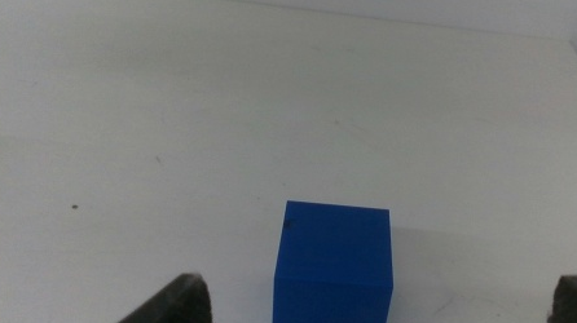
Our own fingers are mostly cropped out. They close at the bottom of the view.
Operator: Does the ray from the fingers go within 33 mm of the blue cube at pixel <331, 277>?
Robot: No
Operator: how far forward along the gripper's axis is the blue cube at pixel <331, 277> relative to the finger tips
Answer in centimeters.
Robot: About 10.8 cm
